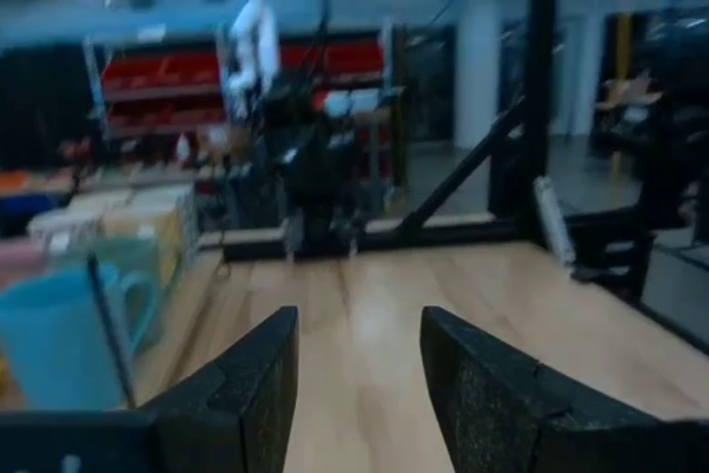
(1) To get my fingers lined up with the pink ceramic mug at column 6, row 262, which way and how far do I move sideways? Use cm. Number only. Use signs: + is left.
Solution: 30.5
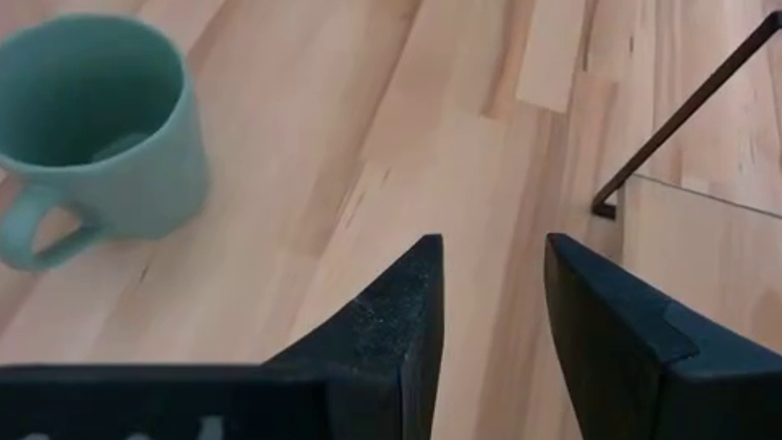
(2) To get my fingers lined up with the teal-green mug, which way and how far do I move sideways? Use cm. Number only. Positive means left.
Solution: 21.4
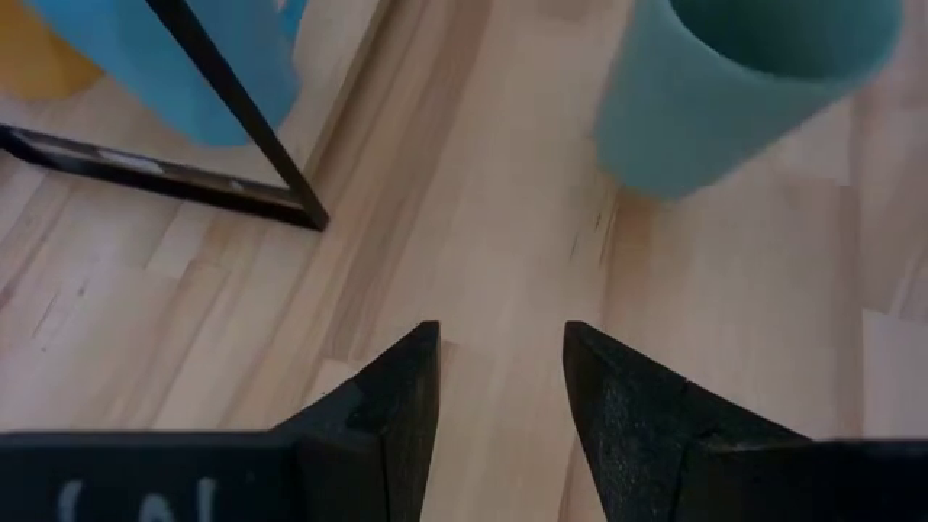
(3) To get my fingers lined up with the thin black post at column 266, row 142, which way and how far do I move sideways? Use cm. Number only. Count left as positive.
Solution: 9.5
